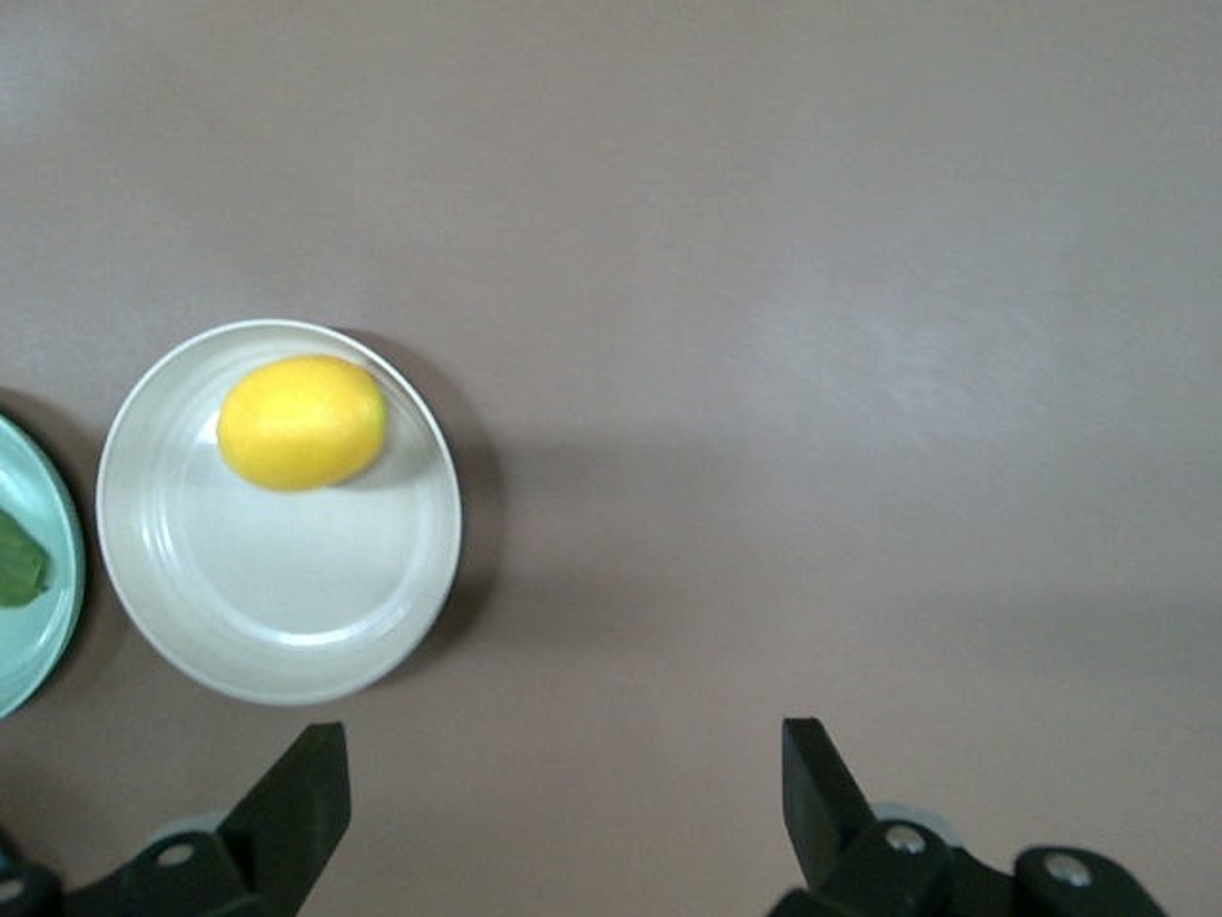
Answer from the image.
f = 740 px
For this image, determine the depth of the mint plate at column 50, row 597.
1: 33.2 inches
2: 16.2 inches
2: 16.2 inches

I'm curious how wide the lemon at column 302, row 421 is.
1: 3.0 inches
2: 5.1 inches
1: 3.0 inches

